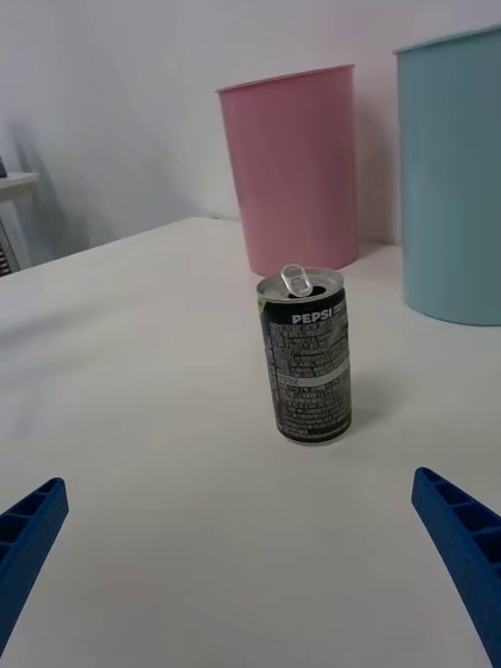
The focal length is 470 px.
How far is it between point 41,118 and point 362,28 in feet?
4.554

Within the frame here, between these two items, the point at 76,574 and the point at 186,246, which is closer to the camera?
the point at 76,574

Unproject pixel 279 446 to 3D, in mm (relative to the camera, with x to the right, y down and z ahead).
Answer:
(19, 75, 308)

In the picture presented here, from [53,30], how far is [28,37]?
233mm

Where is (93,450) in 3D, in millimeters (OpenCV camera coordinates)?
(-114, 85, 335)

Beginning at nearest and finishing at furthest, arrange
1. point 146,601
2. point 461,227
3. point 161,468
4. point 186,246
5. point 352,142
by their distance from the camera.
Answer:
1. point 146,601
2. point 161,468
3. point 461,227
4. point 352,142
5. point 186,246

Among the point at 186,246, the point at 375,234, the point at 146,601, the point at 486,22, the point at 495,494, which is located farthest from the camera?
the point at 186,246

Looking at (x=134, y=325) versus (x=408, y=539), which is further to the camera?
(x=134, y=325)

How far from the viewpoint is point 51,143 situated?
63.78 inches

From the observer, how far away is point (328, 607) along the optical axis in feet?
0.668

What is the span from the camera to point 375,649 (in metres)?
0.185

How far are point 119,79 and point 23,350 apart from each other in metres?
0.805

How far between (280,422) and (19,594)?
0.723 ft

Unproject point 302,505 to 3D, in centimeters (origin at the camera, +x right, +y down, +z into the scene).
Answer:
(2.9, 9.6, 26.0)

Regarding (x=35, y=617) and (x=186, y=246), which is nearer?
(x=35, y=617)

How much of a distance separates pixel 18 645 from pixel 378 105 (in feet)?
2.064

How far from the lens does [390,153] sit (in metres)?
0.602

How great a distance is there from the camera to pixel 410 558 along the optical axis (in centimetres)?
22.0

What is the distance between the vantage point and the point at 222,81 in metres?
0.796

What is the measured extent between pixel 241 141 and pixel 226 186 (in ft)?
1.215

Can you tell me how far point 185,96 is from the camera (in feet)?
2.941

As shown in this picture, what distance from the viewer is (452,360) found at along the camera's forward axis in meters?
0.373

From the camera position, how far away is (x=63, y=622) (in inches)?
8.42
